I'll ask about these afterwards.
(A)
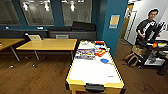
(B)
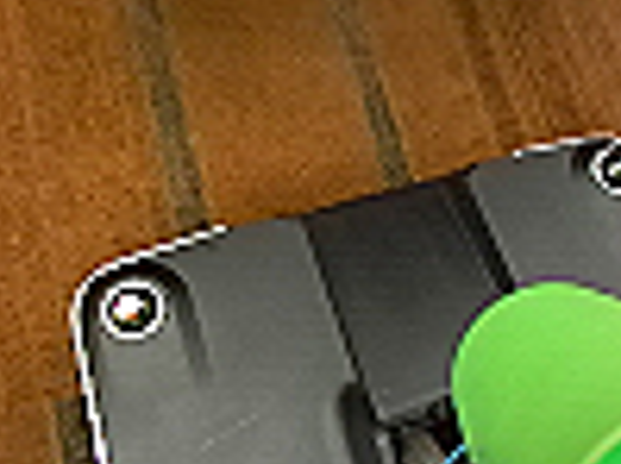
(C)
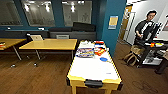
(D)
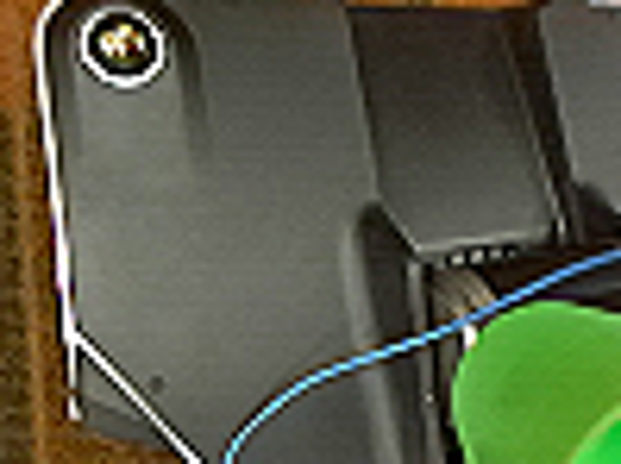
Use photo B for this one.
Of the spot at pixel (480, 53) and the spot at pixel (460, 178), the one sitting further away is the spot at pixel (480, 53).
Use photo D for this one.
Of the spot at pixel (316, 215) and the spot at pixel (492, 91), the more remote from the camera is the spot at pixel (492, 91).
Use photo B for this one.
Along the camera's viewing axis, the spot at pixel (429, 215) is 60.0 cm out.
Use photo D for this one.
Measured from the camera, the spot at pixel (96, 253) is 39.4 cm away.
